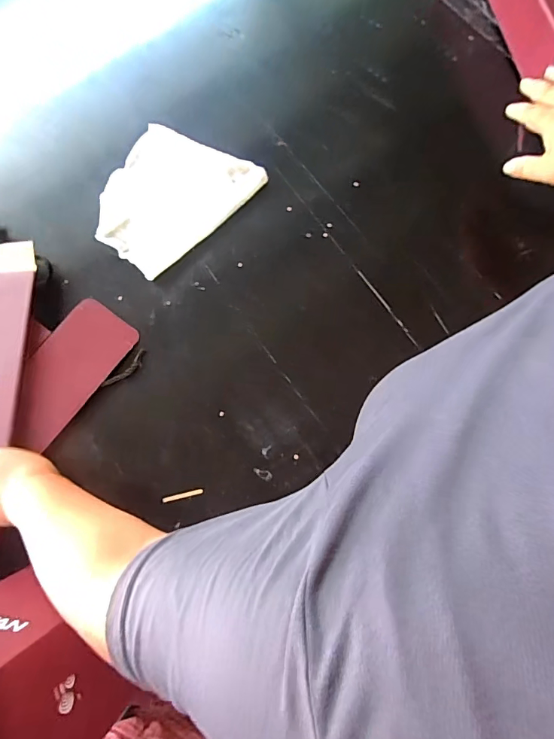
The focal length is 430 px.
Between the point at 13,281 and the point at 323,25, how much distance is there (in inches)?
24.74

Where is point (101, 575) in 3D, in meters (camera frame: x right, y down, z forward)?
(-0.125, 0.147, 0.306)

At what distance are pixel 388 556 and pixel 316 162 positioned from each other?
1.953 feet

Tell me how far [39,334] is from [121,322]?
11.5 centimetres

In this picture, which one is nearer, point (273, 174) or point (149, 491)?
point (149, 491)

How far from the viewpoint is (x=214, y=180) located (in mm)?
635

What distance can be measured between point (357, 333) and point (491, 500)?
429 mm

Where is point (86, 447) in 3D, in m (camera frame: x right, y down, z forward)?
(-0.245, 0.100, 0.554)

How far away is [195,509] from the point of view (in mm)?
530

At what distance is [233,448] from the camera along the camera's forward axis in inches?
21.60

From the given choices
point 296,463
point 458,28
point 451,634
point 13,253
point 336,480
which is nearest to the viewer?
point 451,634

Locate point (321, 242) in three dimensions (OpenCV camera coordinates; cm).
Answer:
(6.2, -18.0, 60.9)

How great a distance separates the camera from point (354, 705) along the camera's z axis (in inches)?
5.23

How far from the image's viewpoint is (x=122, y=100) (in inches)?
29.99

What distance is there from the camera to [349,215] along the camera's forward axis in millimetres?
618

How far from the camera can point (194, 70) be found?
75.3 cm

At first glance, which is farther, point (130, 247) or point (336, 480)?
point (130, 247)

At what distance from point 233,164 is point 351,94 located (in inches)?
8.46

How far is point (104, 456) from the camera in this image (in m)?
0.551

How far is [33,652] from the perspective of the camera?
0.326 metres

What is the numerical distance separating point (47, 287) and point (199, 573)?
1.732 feet

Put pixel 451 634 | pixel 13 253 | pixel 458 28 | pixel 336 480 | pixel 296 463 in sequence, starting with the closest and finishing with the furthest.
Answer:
pixel 451 634 < pixel 336 480 < pixel 296 463 < pixel 13 253 < pixel 458 28

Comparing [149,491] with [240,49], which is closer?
[149,491]
